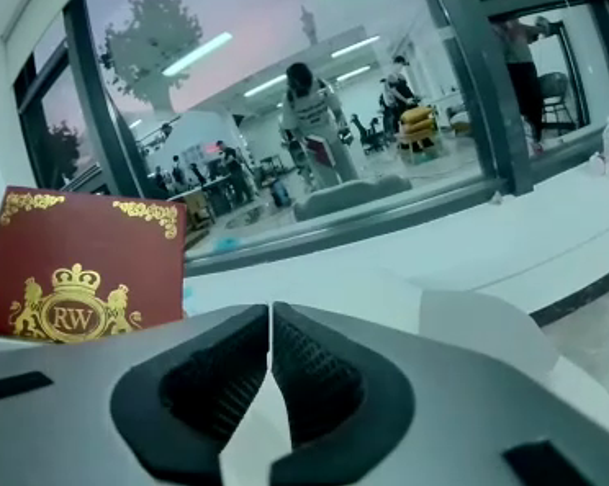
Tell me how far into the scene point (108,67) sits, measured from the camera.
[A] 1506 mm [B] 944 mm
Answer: B
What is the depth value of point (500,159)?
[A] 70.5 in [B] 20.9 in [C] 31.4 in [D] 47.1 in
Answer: C
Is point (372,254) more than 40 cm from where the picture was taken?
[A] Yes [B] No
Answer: A
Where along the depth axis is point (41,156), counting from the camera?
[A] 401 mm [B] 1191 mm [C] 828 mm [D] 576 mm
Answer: B
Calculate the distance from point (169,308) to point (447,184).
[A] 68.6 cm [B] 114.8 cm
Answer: B
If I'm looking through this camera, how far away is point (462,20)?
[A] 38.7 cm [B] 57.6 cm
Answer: B
